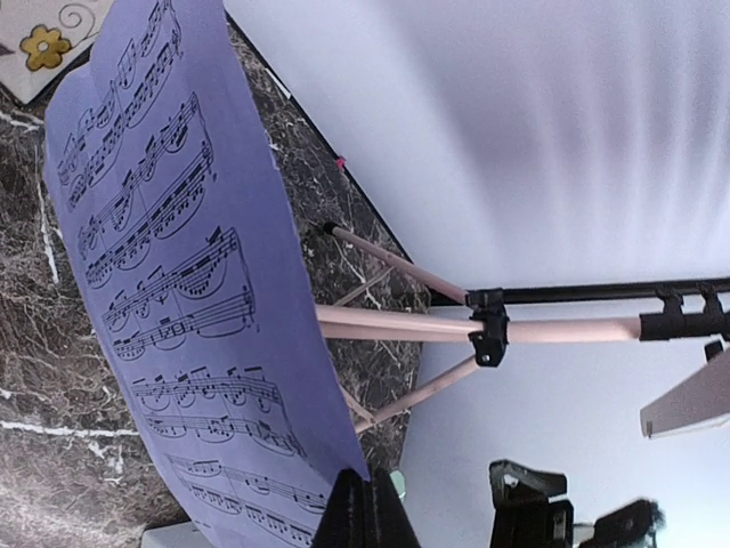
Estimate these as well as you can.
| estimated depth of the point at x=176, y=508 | 32.9 cm |
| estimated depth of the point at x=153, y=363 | 13.6 cm |
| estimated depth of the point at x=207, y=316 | 10.8 cm |
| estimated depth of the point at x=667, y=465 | 54.7 cm |
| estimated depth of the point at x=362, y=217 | 68.8 cm |
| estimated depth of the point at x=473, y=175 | 61.8 cm |
